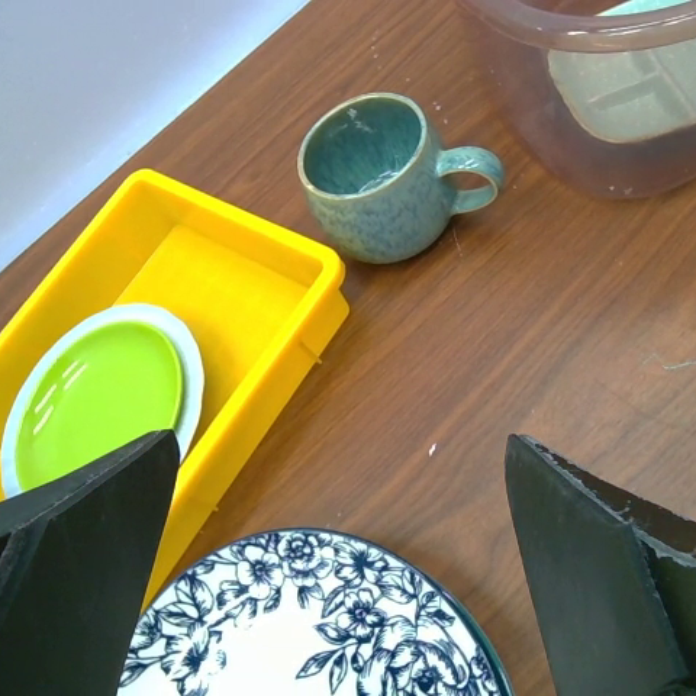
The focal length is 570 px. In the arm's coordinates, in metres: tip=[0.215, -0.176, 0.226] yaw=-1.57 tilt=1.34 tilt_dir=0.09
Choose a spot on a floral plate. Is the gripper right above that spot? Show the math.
Floral plate: pixel (300, 612)
Going straight down, the gripper lands at: (482, 553)
Error right in the image ~ -0.093 m
Error up in the image ~ -0.031 m
Image right, in the arm's axes = (cos(yaw), sin(yaw)) = (cos(-1.57), sin(-1.57)) = (0.001, -1.000)
Image up, in the arm's axes = (-sin(yaw), cos(yaw)) = (1.000, 0.001)
Move = error right * image right + error up * image up = -0.093 * (0.001, -1.000) + (-0.031) * (1.000, 0.001) = (-0.031, 0.093) m
Target = tip + move = (0.215, -0.176) + (-0.031, 0.093) = (0.184, -0.083) m
Length of the move = sqrt((-0.031)**2 + 0.093**2) = 0.098 m
Lined up (within 0.02 m)? 0.098 >= 0.02, so no
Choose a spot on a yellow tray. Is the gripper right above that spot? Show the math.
Yellow tray: pixel (253, 286)
Going straight down, the gripper lands at: (482, 553)
Error right in the image ~ -0.165 m
Error up in the image ~ 0.217 m
Image right, in the arm's axes = (cos(yaw), sin(yaw)) = (cos(-1.57), sin(-1.57)) = (0.001, -1.000)
Image up, in the arm's axes = (-sin(yaw), cos(yaw)) = (1.000, 0.001)
Move = error right * image right + error up * image up = -0.165 * (0.001, -1.000) + 0.217 * (1.000, 0.001) = (0.217, 0.165) m
Target = tip + move = (0.215, -0.176) + (0.217, 0.165) = (0.432, -0.011) m
Length of the move = sqrt(0.217**2 + 0.165**2) = 0.273 m
Lined up (within 0.02 m)? 0.273 >= 0.02, so no
